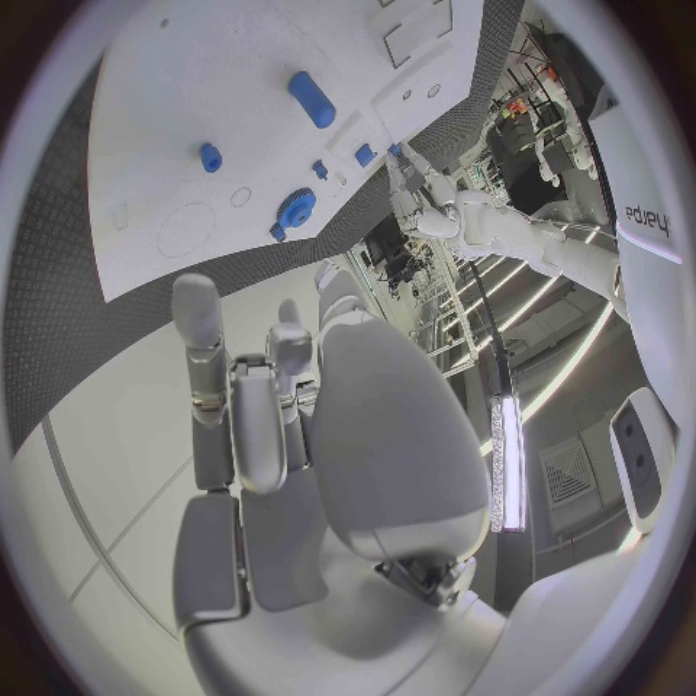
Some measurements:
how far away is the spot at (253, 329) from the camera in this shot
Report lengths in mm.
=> 1077mm
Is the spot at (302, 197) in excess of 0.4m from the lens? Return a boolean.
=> false
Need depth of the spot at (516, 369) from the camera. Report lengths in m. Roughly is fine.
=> 2.71m
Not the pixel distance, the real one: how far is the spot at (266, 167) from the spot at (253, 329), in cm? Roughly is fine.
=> 102cm
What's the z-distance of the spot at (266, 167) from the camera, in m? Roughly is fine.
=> 0.16m
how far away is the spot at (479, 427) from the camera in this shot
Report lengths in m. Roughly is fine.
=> 2.05m
